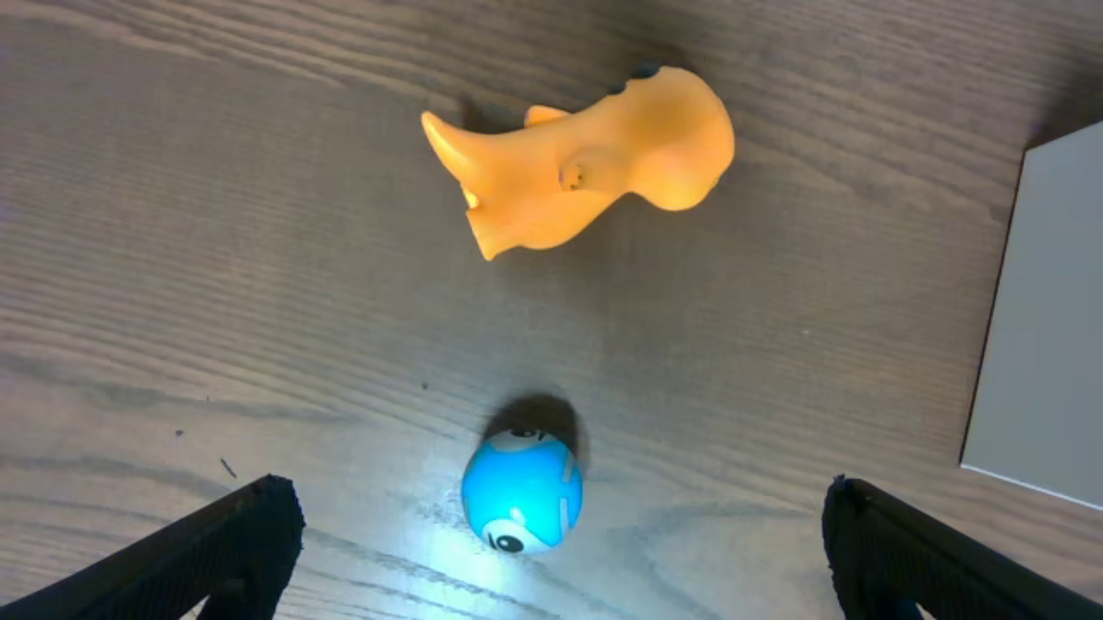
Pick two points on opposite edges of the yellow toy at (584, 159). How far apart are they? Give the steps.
Physical size ≈ 13.0 cm
Edge pixels: (461, 185), (731, 130)
Apparent size = sqrt((731 - 461)^2 + (185 - 130)^2) = 276 px
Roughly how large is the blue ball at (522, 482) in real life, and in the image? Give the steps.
Physical size ≈ 5.4 cm
Edge pixels: (522, 431), (522, 551)
Apparent size = 551 - 431 = 120 px
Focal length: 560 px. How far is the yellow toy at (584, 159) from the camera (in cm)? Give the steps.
Depth = focal length * physical size / apparent size = 560 * 13.0 / 276 = 26.4 cm
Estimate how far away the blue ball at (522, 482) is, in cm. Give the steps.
Depth = focal length * physical size / apparent size = 560 * 5.4 / 120 = 25.2 cm
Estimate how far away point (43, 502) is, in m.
0.302
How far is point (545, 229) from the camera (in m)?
0.263
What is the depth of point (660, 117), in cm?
25.8
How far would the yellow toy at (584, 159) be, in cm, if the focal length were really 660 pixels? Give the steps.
Depth = focal length * physical size / apparent size = 660 * 13.0 / 276 = 31.1 cm
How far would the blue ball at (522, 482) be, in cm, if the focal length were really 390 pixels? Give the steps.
Depth = focal length * physical size / apparent size = 390 * 5.4 / 120 = 17.6 cm
